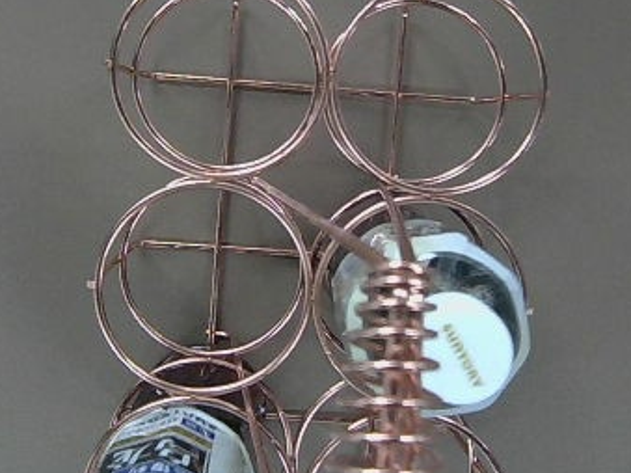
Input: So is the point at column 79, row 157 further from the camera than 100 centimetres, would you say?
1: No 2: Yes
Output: 1: No
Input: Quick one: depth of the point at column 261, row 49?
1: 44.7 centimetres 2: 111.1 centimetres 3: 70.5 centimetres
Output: 1: 44.7 centimetres
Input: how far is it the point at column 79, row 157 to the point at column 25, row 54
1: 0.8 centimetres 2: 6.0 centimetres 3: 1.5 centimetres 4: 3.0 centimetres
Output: 2: 6.0 centimetres
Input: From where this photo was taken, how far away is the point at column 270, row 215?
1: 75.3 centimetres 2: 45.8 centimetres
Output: 2: 45.8 centimetres
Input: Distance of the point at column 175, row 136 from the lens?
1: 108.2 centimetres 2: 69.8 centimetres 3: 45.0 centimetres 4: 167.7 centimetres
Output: 3: 45.0 centimetres
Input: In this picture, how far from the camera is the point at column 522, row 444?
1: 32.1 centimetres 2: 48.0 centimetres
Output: 2: 48.0 centimetres
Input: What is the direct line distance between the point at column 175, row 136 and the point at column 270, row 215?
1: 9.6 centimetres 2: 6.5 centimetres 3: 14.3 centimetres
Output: 2: 6.5 centimetres
